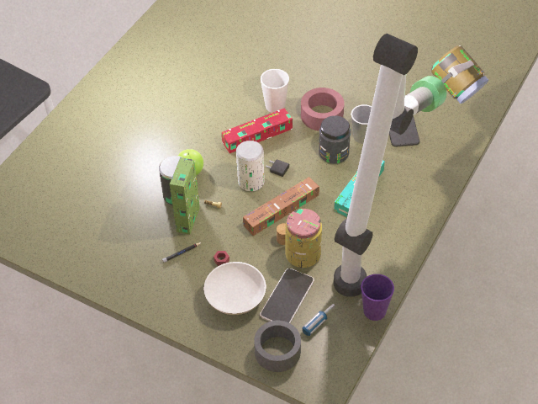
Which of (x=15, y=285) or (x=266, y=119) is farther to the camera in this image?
(x=15, y=285)

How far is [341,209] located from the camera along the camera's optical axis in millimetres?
2393

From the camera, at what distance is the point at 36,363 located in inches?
122.40

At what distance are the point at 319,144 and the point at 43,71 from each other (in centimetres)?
181.8

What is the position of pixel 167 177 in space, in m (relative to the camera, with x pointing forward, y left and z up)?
(2.350, 0.241, 0.059)

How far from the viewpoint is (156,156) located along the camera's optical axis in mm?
2538

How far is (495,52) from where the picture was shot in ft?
9.062

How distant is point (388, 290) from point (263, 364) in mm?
322

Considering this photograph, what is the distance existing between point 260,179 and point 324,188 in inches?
6.49

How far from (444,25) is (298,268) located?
0.955m

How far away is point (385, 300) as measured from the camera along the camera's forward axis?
7.003 ft

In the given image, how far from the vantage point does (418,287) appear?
3.265m

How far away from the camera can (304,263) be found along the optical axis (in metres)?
2.287

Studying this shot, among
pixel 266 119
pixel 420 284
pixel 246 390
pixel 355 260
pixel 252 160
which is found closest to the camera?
pixel 355 260

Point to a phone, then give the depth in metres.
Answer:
(287, 296), 2.248 metres

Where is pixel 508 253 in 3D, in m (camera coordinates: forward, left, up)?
(3.345, -0.814, -0.175)

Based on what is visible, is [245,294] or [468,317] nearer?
[245,294]

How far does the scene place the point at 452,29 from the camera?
9.269ft
